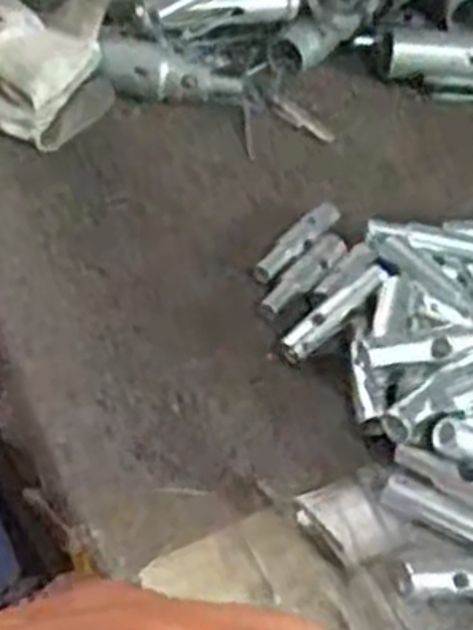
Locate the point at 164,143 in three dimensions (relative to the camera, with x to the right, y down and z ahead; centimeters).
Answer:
(-3.3, -7.8, 46.2)

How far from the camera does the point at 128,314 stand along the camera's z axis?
0.400 metres

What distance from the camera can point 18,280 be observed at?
401mm

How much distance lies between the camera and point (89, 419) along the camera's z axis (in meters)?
0.362

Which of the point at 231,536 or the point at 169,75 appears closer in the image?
the point at 231,536

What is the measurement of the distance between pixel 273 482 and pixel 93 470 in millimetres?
62

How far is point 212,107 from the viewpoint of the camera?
477mm

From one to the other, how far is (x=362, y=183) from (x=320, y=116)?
54 mm

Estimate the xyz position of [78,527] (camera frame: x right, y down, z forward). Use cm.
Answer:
(-5.2, 7.0, 33.0)

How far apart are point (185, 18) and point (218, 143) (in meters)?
0.065

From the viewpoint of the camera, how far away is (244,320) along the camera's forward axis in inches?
15.65

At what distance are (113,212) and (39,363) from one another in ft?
0.292

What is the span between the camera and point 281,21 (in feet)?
1.659

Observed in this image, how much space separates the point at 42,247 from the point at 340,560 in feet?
0.576

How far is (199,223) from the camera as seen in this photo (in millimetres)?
432

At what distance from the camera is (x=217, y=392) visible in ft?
1.242

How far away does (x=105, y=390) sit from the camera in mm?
372

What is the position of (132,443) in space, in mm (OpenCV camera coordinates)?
(-37, 45, 357)

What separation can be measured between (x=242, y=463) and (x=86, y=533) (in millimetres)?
61

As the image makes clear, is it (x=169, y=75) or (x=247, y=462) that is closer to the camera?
(x=247, y=462)
